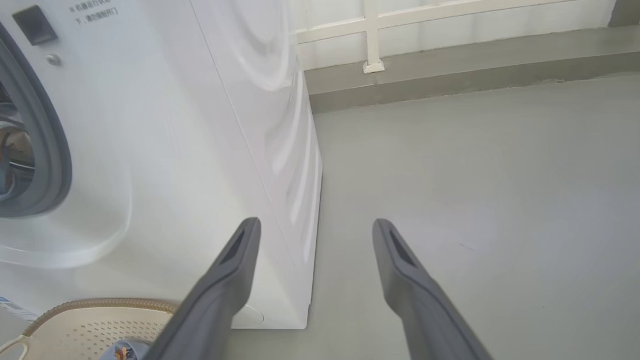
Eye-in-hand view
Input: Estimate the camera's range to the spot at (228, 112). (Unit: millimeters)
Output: 228 millimeters
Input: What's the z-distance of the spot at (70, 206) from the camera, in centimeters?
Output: 29 centimeters
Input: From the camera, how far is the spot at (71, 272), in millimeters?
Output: 341 millimeters
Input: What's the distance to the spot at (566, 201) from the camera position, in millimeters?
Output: 531 millimeters
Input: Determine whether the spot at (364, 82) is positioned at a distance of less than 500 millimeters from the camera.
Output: no
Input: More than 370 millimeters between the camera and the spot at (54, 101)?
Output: no
